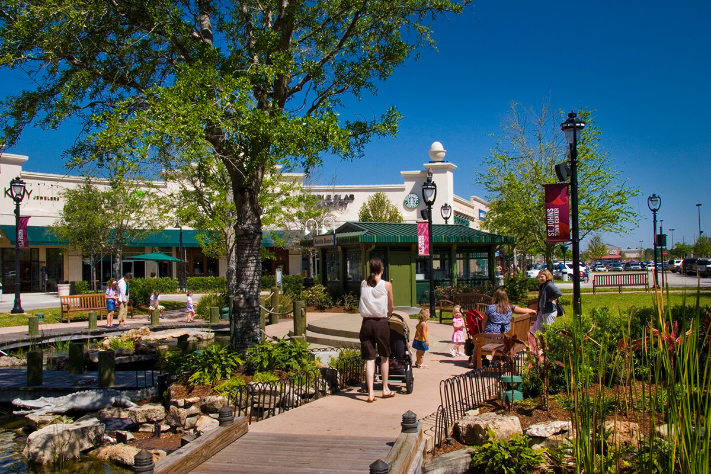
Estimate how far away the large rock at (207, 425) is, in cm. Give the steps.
Edges: (196, 430), (217, 419)
Real span ≈ 30.5 cm
Apparent span = √((217 - 196)² + (430 - 419)²) = 24 px
Focal length ≈ 550 px
Distance = focal length · real span / apparent span = 550 · 30.5 / 24 = 699.0 cm
